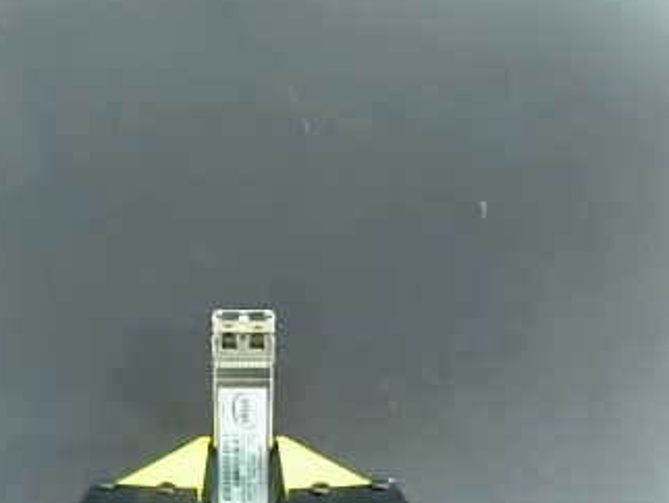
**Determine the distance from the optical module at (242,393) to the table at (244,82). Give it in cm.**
A straight line from the optical module at (242,393) to the table at (244,82) would be 9.3 cm long.

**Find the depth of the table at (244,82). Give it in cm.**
From the lens, the table at (244,82) is about 12.8 cm away.

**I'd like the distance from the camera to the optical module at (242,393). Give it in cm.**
The optical module at (242,393) sits 9.7 cm from the camera.

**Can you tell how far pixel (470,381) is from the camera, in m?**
In camera coordinates, pixel (470,381) has a depth of 0.123 m.

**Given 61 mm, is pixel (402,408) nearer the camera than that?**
no

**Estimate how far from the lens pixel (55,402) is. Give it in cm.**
The estimated depth of pixel (55,402) from the camera is 10.4 cm.

